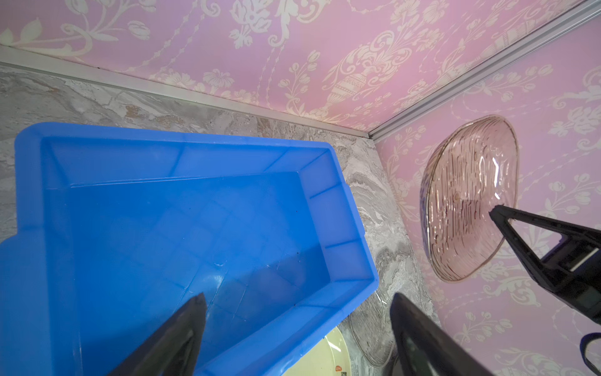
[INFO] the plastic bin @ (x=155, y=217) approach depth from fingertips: 0.153 meters
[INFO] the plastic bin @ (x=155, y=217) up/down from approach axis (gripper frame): 0.060 meters down
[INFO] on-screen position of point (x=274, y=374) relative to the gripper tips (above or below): below
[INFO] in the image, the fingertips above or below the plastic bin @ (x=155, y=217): below
